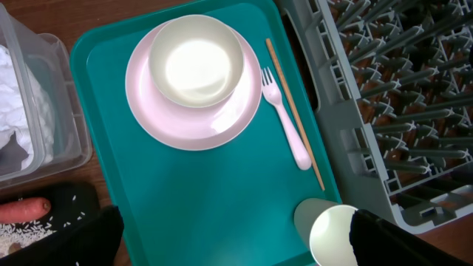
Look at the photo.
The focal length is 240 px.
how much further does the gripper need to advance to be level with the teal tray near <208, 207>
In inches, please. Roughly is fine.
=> About 8 in
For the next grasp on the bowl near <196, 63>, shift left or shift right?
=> Left
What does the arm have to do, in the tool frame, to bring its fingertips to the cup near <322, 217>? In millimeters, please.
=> Right by 98 mm, down by 133 mm and forward by 132 mm
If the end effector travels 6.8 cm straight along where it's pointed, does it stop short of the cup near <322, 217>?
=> Yes
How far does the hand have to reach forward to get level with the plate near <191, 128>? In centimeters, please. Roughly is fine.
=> About 24 cm
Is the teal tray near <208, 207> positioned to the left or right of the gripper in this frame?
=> Left
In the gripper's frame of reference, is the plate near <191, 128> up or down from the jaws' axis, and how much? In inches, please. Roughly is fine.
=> Down by 3 in
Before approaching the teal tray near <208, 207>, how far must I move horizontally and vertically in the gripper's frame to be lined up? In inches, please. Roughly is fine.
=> Left by 2 in and down by 7 in
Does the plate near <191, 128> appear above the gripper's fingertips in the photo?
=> Yes
